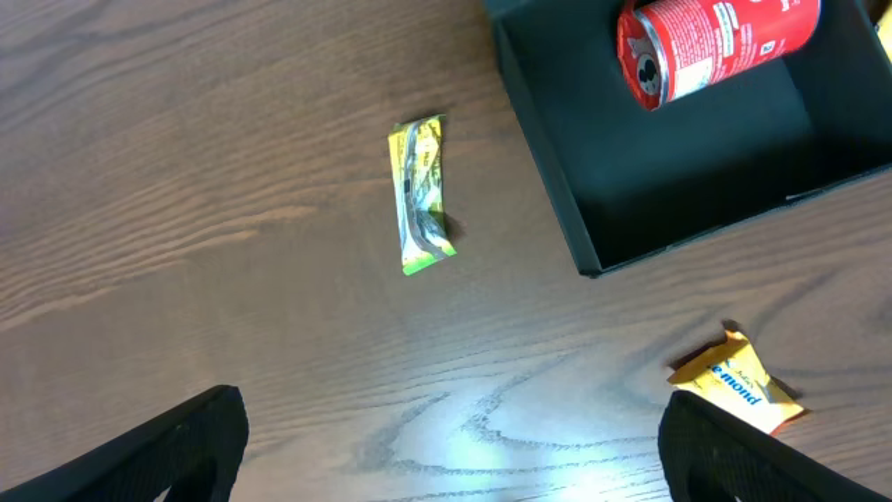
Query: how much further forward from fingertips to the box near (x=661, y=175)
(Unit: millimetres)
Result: approx. 266 mm
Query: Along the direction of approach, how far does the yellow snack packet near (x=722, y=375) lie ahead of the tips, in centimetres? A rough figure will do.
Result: approx. 17 cm
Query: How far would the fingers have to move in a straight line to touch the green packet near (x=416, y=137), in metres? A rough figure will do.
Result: approx. 0.28 m
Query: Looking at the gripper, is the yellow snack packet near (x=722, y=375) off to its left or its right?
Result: right
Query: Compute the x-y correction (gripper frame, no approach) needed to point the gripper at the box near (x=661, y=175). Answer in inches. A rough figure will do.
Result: 6 in to the right / 1 in down
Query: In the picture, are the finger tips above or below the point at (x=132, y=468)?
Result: above
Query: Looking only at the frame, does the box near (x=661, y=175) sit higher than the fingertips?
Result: yes
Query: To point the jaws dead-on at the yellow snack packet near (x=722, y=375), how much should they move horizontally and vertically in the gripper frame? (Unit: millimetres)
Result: 191 mm to the right / 143 mm down
